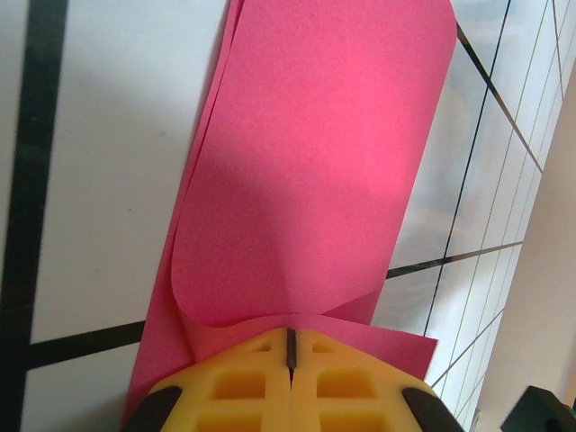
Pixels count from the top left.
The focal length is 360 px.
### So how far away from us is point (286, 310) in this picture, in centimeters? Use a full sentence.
The distance between the lens and point (286, 310) is 9.4 centimeters.

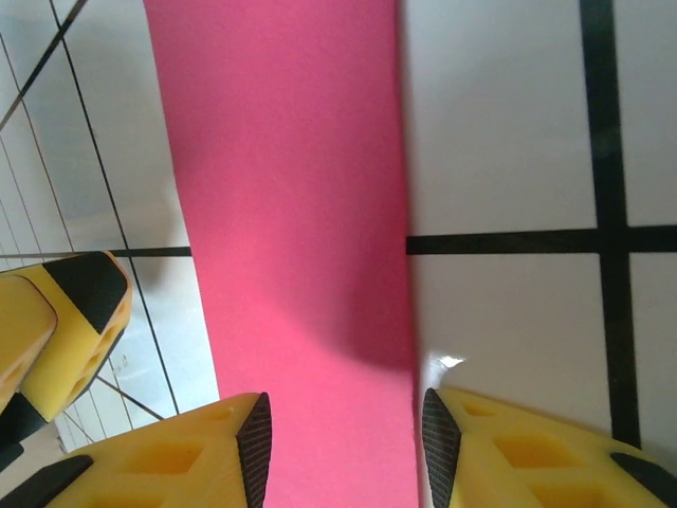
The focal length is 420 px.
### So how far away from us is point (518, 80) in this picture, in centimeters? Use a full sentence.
The distance between the lens and point (518, 80) is 6.4 centimeters.

